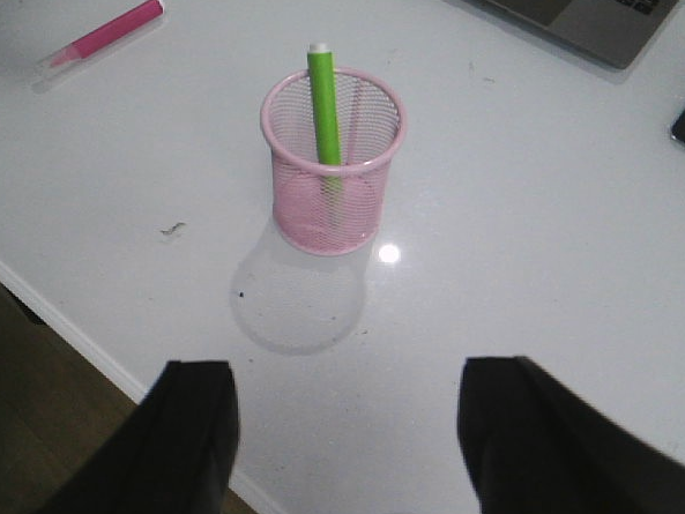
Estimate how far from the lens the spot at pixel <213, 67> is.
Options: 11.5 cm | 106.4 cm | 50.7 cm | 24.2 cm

50.7 cm

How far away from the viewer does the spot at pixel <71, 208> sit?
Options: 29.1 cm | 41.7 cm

41.7 cm

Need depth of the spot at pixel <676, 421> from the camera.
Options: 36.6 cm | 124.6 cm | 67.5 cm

36.6 cm

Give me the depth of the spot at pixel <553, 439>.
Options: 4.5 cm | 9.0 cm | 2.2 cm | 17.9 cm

9.0 cm

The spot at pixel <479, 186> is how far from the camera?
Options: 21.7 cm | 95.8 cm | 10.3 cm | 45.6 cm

45.6 cm

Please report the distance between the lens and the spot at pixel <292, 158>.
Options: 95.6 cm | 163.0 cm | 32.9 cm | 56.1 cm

32.9 cm

